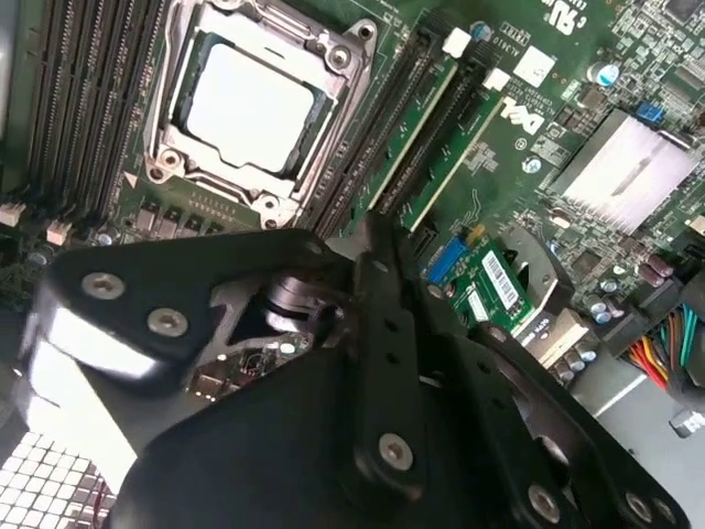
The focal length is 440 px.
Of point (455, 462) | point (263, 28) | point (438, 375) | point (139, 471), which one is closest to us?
point (139, 471)

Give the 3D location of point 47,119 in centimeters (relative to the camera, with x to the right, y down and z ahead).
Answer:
(-12.8, -6.0, 18.2)

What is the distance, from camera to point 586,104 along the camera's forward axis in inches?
7.17

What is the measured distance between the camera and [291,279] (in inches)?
4.24

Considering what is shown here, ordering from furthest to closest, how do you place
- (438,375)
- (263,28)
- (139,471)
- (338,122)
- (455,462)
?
(338,122) → (263,28) → (438,375) → (455,462) → (139,471)

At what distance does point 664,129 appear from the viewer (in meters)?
0.19

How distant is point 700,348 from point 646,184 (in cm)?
8.7

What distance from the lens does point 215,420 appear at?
6.6 cm

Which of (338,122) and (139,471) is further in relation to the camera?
(338,122)

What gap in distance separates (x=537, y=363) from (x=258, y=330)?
0.07m

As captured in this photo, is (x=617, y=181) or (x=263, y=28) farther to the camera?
(x=617, y=181)

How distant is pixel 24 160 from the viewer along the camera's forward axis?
0.629ft

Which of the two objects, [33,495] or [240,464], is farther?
[33,495]

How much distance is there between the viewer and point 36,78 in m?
0.17

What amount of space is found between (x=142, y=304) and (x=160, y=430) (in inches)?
0.82

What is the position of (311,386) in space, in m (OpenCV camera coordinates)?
(-0.007, 0.023, 0.079)

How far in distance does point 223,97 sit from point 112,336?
133 millimetres

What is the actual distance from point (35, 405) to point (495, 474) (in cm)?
8.4

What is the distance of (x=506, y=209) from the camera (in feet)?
0.69

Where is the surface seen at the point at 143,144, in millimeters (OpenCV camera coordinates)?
(-91, -51, 191)

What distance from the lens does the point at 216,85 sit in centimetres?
17.2

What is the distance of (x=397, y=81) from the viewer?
17.7 cm

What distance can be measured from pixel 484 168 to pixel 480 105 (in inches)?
1.60
